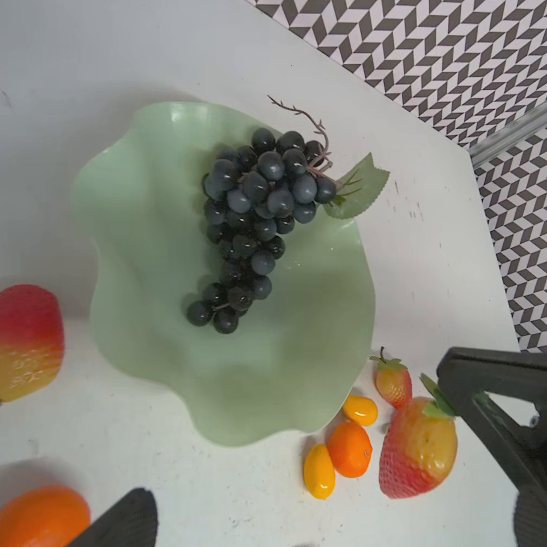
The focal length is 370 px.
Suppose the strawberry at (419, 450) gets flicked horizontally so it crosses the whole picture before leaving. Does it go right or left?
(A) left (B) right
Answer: A
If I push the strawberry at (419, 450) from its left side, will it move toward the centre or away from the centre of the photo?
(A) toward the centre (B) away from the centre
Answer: B
